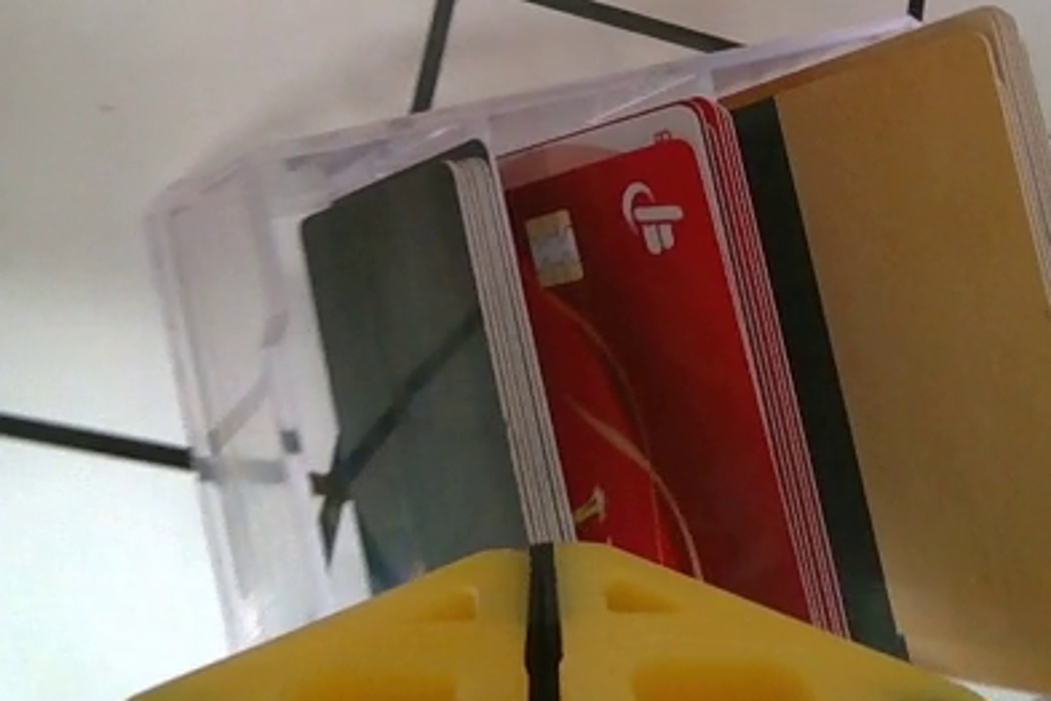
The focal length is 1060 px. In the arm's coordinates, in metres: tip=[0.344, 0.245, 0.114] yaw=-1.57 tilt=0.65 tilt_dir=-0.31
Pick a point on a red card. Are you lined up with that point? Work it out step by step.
Red card: pixel (619, 231)
Where the gripper would land if lowered vertically: (411, 490)
Error right in the picture: about 0.025 m
Error up in the picture: about 0.041 m
Picture right, in the arm's axes = (cos(yaw), sin(yaw)) = (cos(-1.57), sin(-1.57)) = (0.001, -1.000)
Picture up, in the arm's axes = (-sin(yaw), cos(yaw)) = (1.000, 0.001)
Move = error right * picture right + error up * picture up = 0.025 * (0.001, -1.000) + 0.041 * (1.000, 0.001) = (0.041, -0.025) m
Target = tip + move = (0.344, 0.245) + (0.041, -0.025) = (0.385, 0.220) m
Distance to move = sqrt(0.041^2 + (-0.025)^2) = 0.048 m
Lined up (within 0.02 m)? 0.048 >= 0.02, so no
